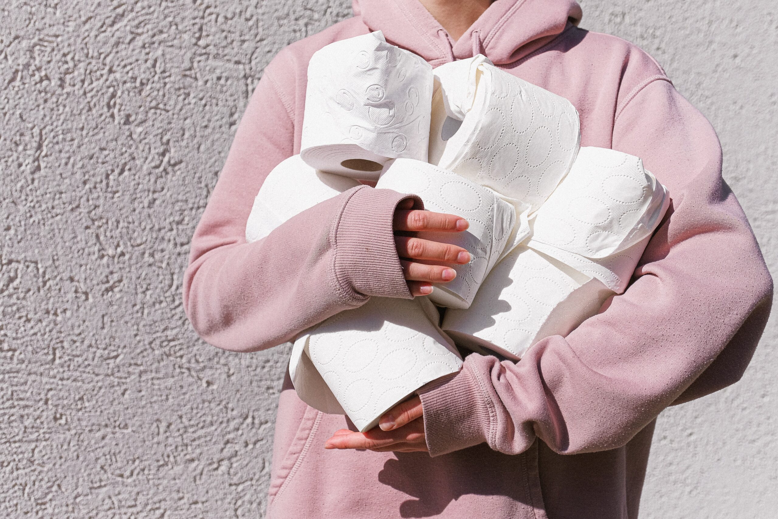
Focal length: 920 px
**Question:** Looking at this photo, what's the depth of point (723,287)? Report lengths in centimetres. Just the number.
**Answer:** 79.3

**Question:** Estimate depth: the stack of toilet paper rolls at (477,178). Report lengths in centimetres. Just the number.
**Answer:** 81.3

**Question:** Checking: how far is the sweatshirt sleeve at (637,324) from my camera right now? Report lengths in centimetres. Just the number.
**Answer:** 78.8

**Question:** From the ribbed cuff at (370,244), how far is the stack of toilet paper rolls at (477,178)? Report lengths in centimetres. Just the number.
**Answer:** 12.6

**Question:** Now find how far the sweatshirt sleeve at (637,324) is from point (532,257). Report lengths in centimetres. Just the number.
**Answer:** 10.6

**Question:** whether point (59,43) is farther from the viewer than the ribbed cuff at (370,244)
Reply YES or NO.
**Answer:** YES.

